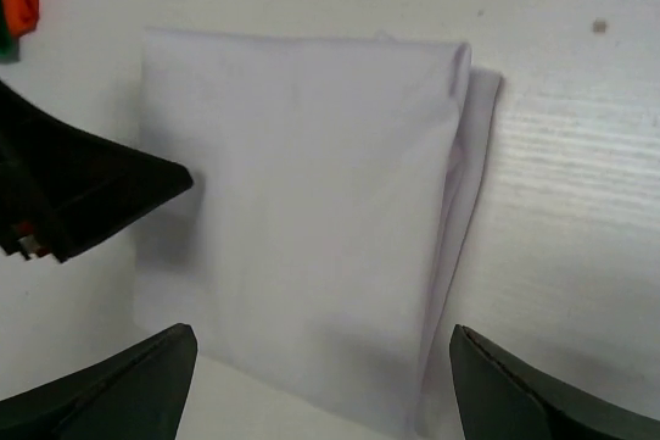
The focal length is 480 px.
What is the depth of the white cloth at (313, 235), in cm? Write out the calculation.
Real size ≈ 21.8 cm
Edges: (306, 398), (322, 40)
Apparent size = √((322 − 306)² + (398 − 40)²) = 358 px
Distance from the camera = focal length × real size / apparent size = 480 × 21.8 / 358 = 29.2 cm
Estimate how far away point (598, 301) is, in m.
0.218
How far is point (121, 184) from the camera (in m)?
0.251
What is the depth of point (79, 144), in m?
0.235
